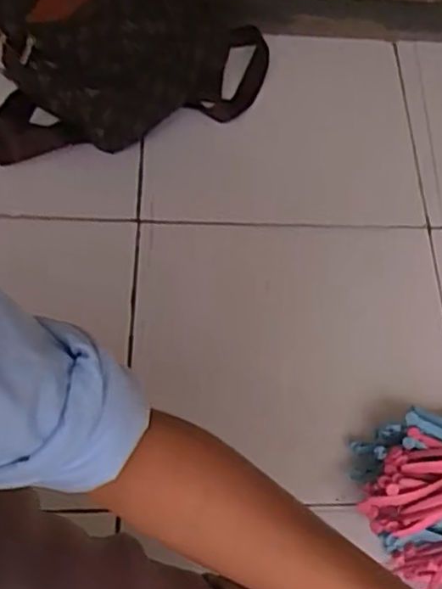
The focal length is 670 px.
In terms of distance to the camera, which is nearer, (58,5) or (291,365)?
(291,365)

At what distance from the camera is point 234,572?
317 millimetres

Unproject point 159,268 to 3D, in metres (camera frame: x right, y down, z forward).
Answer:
(-0.077, -0.030, 0.904)

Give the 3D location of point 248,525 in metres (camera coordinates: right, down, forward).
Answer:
(0.013, 0.110, 0.308)

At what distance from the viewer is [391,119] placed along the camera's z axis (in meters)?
1.031

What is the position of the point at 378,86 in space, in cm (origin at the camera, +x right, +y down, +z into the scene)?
(24.3, -31.2, 106.3)

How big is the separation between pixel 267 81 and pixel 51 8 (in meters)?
0.308

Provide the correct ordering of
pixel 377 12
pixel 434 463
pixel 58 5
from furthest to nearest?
pixel 377 12, pixel 58 5, pixel 434 463

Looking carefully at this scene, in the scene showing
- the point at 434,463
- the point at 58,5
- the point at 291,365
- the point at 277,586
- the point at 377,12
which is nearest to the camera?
the point at 277,586

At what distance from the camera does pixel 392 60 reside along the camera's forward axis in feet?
3.554

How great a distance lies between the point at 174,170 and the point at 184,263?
15.4cm

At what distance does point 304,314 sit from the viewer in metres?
0.859

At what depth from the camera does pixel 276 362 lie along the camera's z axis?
2.835 feet

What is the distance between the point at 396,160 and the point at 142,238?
38.0 centimetres

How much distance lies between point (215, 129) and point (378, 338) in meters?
0.385

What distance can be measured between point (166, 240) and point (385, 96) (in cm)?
41.8

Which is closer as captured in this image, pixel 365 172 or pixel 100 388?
pixel 100 388

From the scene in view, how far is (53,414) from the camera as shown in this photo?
30.5cm

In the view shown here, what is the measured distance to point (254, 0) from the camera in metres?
1.075

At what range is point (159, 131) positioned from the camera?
3.258 feet

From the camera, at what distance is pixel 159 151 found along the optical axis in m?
0.989

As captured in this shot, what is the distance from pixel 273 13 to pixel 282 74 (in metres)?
0.089

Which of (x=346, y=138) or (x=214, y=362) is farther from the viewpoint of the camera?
(x=346, y=138)
